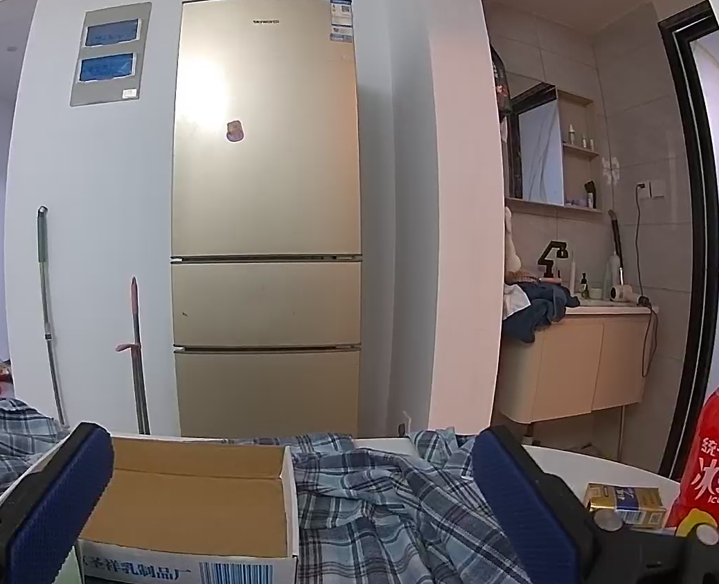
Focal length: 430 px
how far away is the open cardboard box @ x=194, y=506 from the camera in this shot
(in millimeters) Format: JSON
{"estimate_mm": 342}
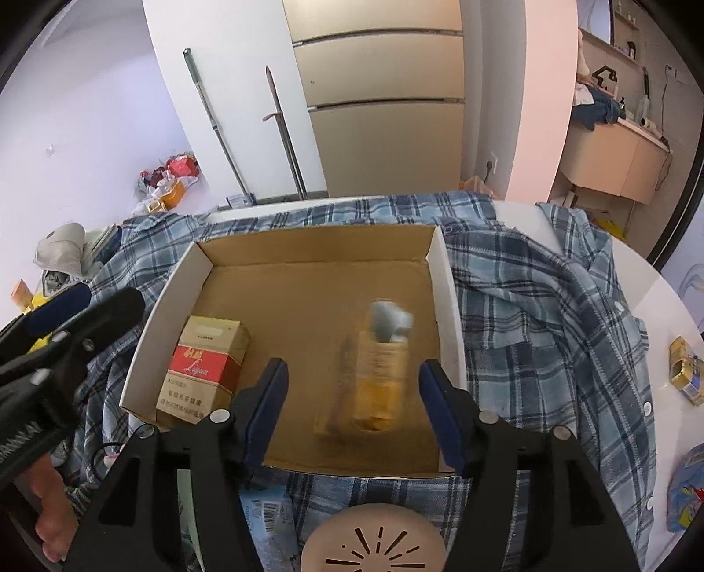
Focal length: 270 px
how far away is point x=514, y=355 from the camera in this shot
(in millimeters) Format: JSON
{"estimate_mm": 173}
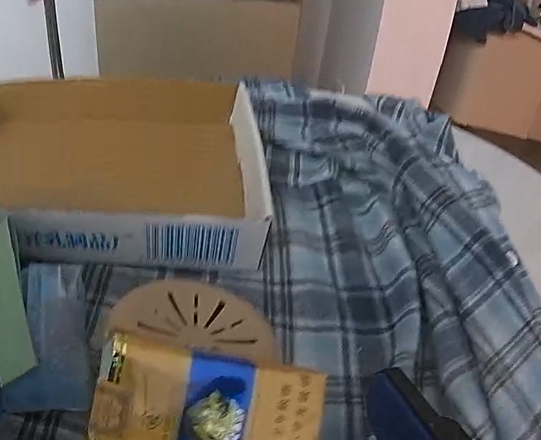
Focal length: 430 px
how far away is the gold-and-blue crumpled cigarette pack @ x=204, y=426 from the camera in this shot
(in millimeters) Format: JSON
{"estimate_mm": 134}
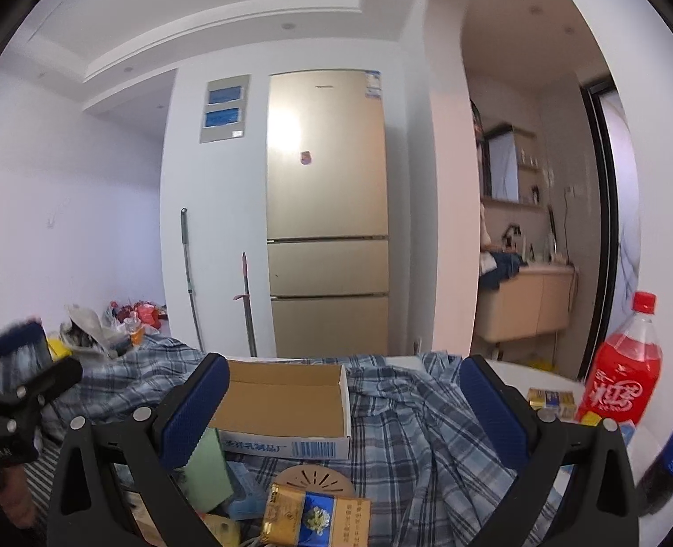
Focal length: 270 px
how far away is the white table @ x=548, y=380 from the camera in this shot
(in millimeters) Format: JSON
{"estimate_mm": 371}
